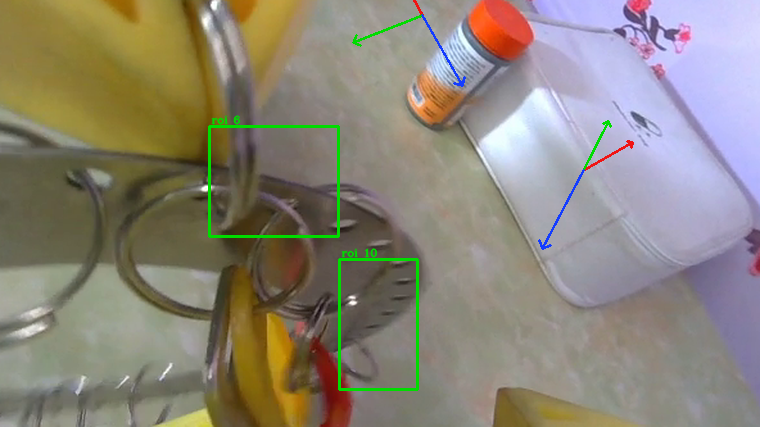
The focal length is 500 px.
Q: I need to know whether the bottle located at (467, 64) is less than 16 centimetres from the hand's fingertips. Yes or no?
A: no
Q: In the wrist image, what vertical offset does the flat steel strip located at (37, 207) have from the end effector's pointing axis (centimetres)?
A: up 5.0 centimetres
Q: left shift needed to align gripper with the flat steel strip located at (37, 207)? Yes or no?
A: yes
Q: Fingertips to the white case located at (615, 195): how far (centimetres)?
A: roughly 33.7 centimetres
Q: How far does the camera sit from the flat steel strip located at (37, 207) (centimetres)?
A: roughly 5.7 centimetres
